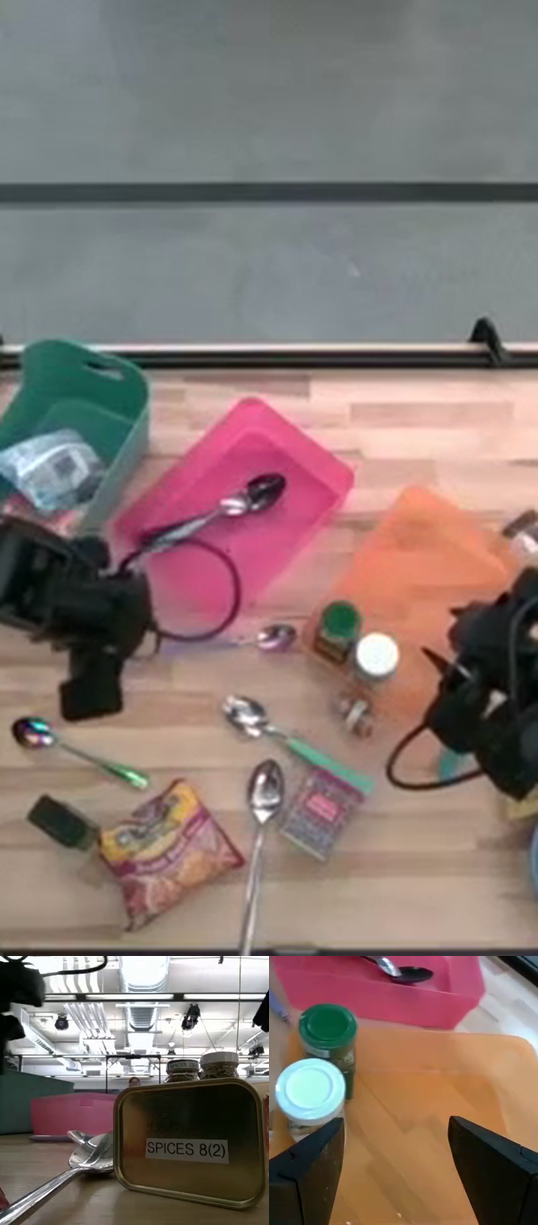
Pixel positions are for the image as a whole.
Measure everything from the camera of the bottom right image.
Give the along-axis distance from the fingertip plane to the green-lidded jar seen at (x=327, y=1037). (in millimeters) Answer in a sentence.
The fingertips would draw even with the green-lidded jar seen at (x=327, y=1037) after a forward move of 84 mm.
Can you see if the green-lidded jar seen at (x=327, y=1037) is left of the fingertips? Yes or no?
Yes.
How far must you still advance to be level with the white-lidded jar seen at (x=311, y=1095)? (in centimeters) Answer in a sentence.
In the pointing direction, the distance still to close between the jaws and the white-lidded jar seen at (x=311, y=1095) is 4.8 cm.
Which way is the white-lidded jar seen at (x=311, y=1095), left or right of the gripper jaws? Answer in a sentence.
From the hand's current position, the white-lidded jar seen at (x=311, y=1095) is to the left.
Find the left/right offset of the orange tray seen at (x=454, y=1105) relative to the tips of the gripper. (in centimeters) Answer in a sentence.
I need to move sideways to line up with the orange tray seen at (x=454, y=1105), and the move is 7.8 cm right.
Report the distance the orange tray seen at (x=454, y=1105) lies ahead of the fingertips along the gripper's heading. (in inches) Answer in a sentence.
Projected onto the approach axis, the distance from the fingertips to the orange tray seen at (x=454, y=1105) comes to 6.6 in.
